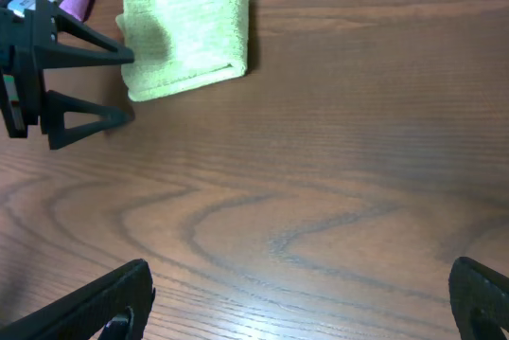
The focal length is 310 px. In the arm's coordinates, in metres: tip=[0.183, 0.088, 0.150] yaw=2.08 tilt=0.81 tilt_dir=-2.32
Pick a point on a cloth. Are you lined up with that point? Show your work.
Cloth: pixel (186, 34)
Spot straight below the gripper: (360, 277)
Error right in the image: about -0.162 m
Error up in the image: about 0.242 m
Image right, in the arm's axes = (cos(yaw), sin(yaw)) = (cos(2.08), sin(2.08)) = (-0.487, 0.873)
Image up, in the arm's axes = (-sin(yaw), cos(yaw)) = (-0.873, -0.487)
Move = error right * image right + error up * image up = -0.162 * (-0.487, 0.873) + 0.242 * (-0.873, -0.487) = (-0.132, -0.259) m
Target = tip + move = (0.183, 0.088) + (-0.132, -0.259) = (0.051, -0.171) m
Distance to move = sqrt((-0.132)^2 + (-0.259)^2) = 0.291 m
Lined up (within 0.02 m)? 0.291 >= 0.02, so no
